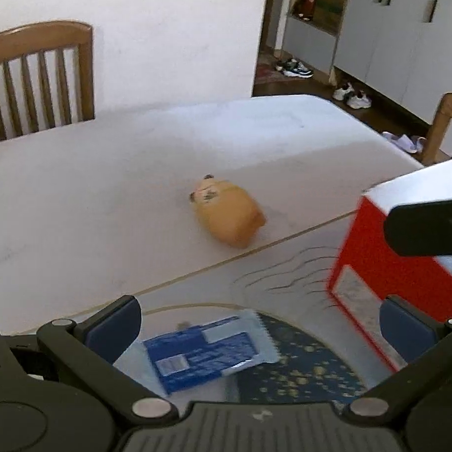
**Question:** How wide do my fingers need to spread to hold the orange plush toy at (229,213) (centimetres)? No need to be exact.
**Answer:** The orange plush toy at (229,213): about 5 centimetres.

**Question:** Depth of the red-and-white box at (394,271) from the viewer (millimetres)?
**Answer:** Depth: 244 millimetres.

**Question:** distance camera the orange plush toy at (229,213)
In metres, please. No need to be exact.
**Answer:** Estimated at 0.32 metres.

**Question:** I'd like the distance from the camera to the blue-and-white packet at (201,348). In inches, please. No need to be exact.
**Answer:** Depth: 10 inches.

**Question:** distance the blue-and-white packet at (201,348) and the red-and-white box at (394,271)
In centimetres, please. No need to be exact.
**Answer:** My estimate is 15 centimetres.

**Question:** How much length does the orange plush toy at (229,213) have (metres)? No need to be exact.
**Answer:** 0.07 metres.

